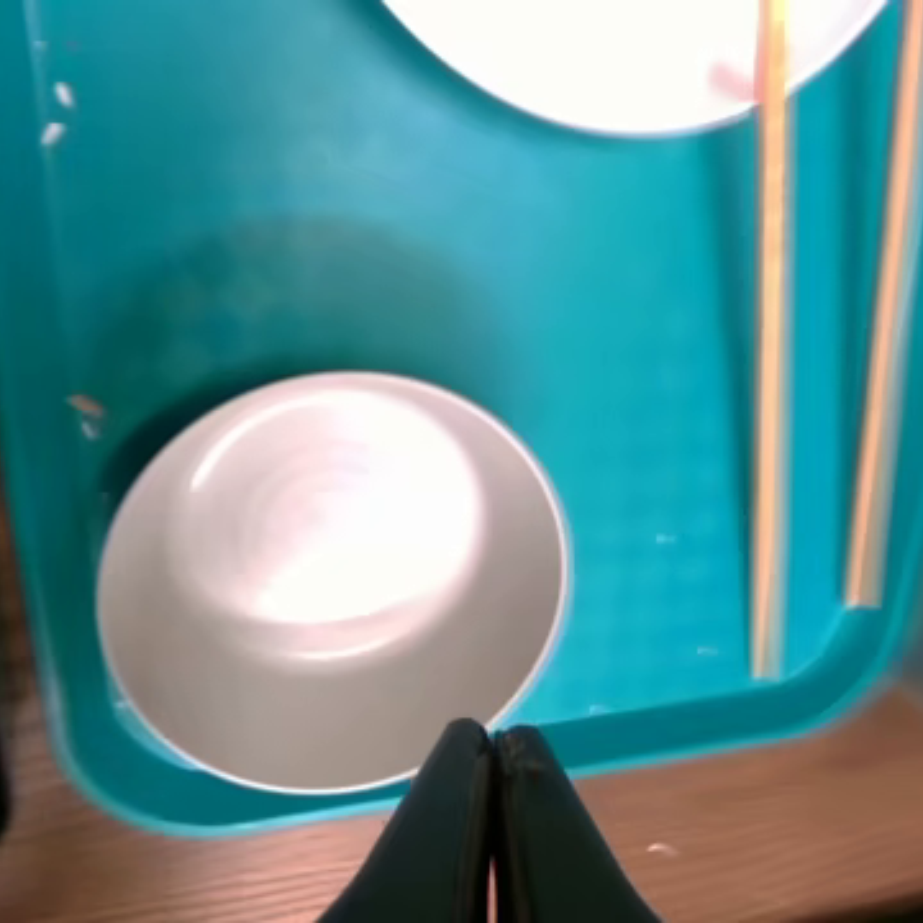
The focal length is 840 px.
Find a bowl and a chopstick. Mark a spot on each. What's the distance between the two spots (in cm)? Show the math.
Bowl: at (334, 567), depth ≈ 26.0 cm
Chopstick: at (893, 298), depth ≈ 28.3 cm
Gap across the image ≈ 20.6 cm
Depth gap = 28.3 - 26.0 = 2.3 cm
Total distance = √(gap across the image² + depth gap²) = √(20.6² + 2.3²) = 20.7 cm
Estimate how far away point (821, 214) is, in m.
0.271
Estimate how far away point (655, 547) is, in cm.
29.5
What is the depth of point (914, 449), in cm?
30.3
